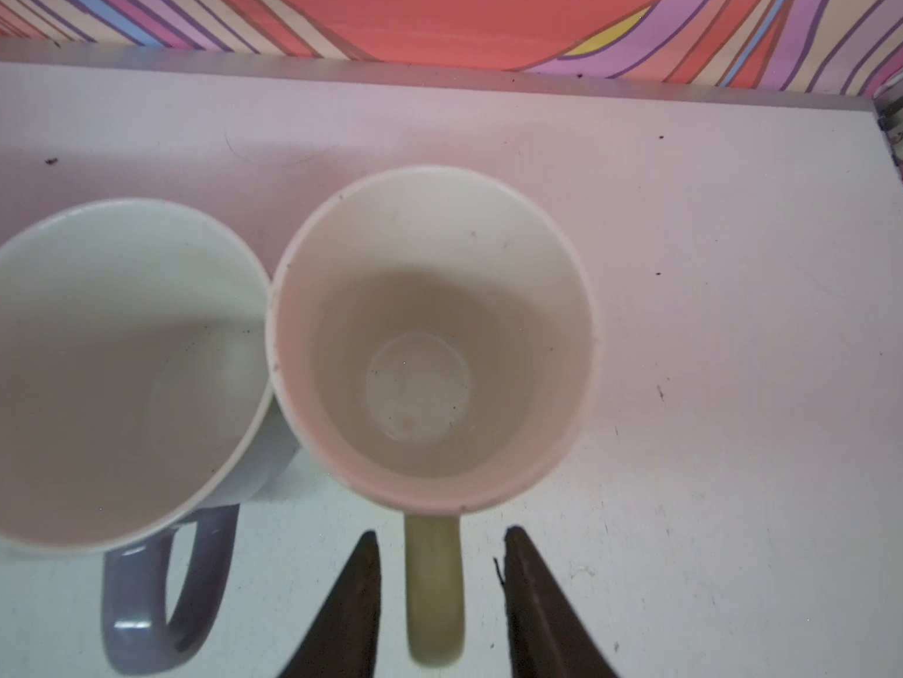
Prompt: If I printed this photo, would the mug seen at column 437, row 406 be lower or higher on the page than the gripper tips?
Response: higher

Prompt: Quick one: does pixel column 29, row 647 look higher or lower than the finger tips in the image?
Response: lower

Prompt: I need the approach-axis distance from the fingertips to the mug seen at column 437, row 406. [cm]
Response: approximately 9.2 cm

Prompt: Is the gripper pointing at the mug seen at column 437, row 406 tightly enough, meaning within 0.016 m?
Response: no

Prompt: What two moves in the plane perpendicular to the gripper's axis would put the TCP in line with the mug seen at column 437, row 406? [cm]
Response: 0.3 cm to the left, then 3.0 cm down

